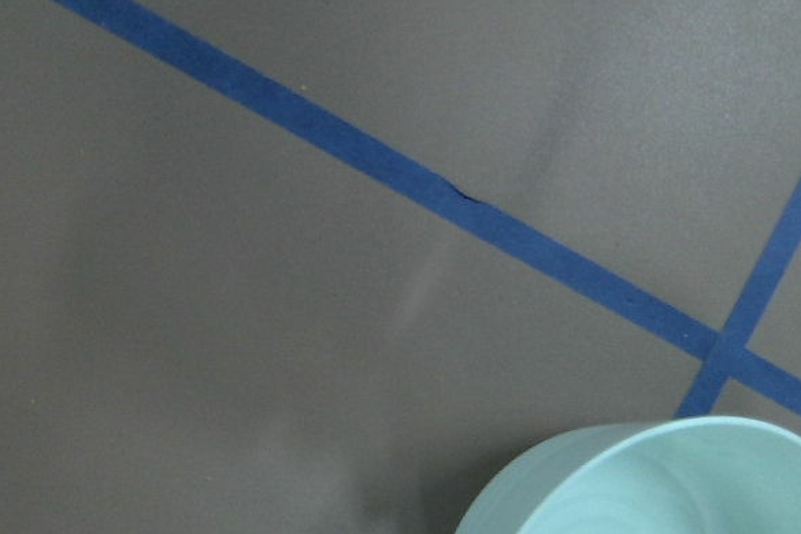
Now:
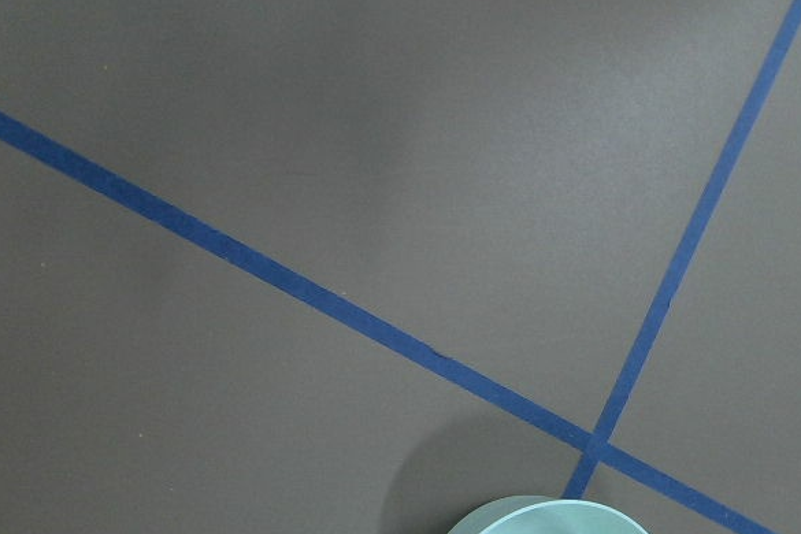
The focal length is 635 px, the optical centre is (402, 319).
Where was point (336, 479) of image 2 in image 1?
[296, 393]
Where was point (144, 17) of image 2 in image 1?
out of view
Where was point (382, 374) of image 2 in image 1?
[370, 225]
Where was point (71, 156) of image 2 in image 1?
out of view
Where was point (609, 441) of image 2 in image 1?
[749, 346]
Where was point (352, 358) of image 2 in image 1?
[319, 197]
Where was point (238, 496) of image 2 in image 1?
[141, 414]
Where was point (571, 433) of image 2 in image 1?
[685, 330]
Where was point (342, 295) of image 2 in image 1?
[302, 90]
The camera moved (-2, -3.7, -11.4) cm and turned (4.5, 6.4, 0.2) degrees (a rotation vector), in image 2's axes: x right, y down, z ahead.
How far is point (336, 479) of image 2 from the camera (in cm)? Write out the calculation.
In image 1: (296, 393)
Lens distortion: small
Without the rotation = (296, 393) rotated by (-4.5, -6.4, -0.2) degrees = (220, 447)
Parallax in x = 220 - 336 = -116 px
Pixels from centre = 220 - 402 = -182 px
Depth = (focal length * move right - pixels from centre * move ahead) / parallax = (635 * (-2) - (-182) * (-11.4)) / (-116) = (-1270 - 2074.8) / (-116) = -3344.8 / (-116) = 28.8 cm
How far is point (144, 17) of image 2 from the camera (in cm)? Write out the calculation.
In image 1: out of view, so can't triangulate
Estimated depth: about 26.5 cm
